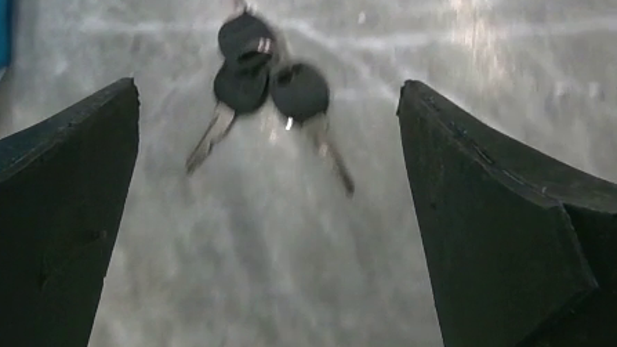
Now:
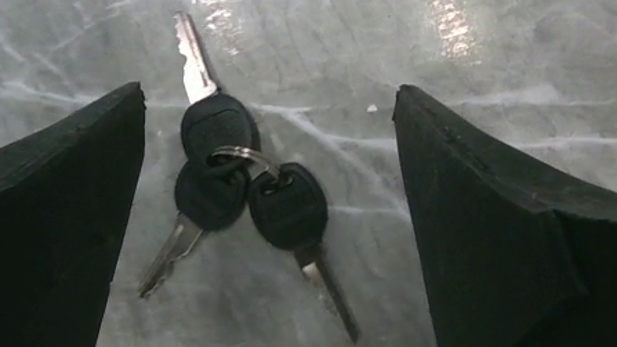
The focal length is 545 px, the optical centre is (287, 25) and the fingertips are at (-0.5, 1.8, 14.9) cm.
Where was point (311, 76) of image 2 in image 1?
out of view
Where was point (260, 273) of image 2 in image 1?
[280, 145]
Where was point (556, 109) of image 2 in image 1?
[499, 9]
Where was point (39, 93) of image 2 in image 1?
[110, 25]
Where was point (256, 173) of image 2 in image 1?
[274, 70]
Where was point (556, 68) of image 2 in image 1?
out of view
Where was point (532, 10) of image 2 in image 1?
out of view
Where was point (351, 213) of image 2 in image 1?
[347, 95]
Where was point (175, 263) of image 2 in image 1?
[214, 143]
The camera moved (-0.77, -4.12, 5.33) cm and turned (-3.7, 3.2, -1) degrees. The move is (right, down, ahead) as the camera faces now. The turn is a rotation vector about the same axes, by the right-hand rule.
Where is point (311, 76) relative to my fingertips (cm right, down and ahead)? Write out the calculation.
In image 1: out of view, so can't triangulate
Depth by eye ~ 16.8 cm
Right of the camera = (x - centre x) * depth / focal length = (311 - 287) * 16.8 / 545 = 0.7 cm
Down from the camera = (y - centre y) * depth / focal length = (76 - 25) * 16.8 / 545 = 1.6 cm
From the fingertips = (right, down, depth) - fingertips = (0.7, 1.6, 16.8) - (-0.5, 1.8, 14.9) = (1.2, -0.2, 1.9) cm
Between the fingers? maybe
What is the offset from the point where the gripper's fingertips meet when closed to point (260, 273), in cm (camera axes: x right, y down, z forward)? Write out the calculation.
In image 1: (280, 145)
Lens distortion: small
Without the rotation = (280, 145) rotated by (3.7, -3.2, 1) degrees = (248, 108)
Parallax in y = 108 - 273 = -165 px
Pixels from centre = 108 - 25 = 83 px
Depth = (focal length * move down - pixels from centre * move ahead) / parallax = (545 * (-4.12) - 83 * 5.33) / (-165) = (-2245.4 - 442.39) / (-165) = -2687.79 / (-165) = 16.3 cm
Right of the camera = (x - centre x) * depth / focal length = (260 - 287) * 16.3 / 545 = -0.8 cm
Down from the camera = (y - centre y) * depth / focal length = (273 - 25) * 16.3 / 545 = 7.4 cm
From the fingertips = (right, down, depth) - fingertips = (-0.8, 7.4, 16.3) - (-0.5, 1.8, 14.9) = (-0.3, 5.6, 1.4) cm
Between the fingers? no
